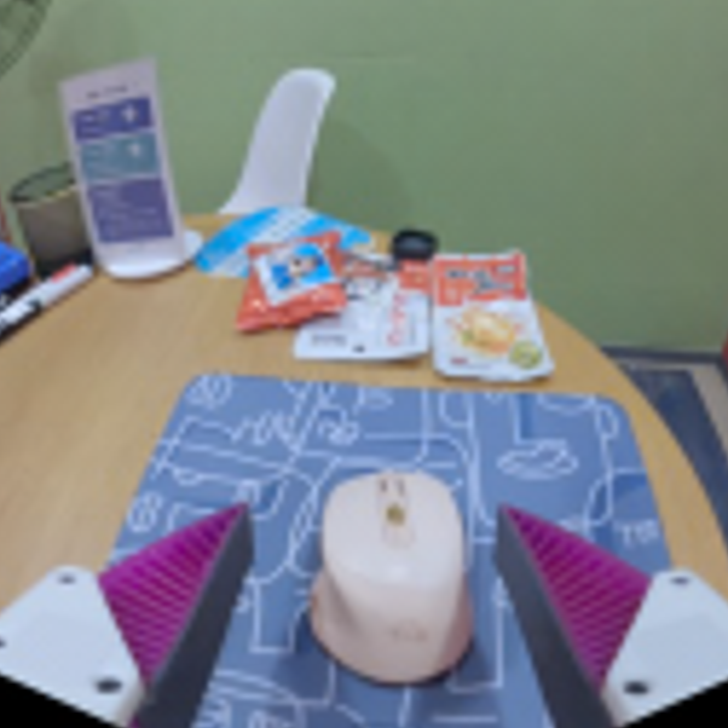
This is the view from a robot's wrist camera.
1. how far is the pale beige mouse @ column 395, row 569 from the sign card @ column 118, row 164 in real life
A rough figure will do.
about 398mm
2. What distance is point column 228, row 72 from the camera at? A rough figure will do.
about 1032mm
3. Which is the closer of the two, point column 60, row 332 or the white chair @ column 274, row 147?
point column 60, row 332
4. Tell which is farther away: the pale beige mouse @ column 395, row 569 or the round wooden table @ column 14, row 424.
the round wooden table
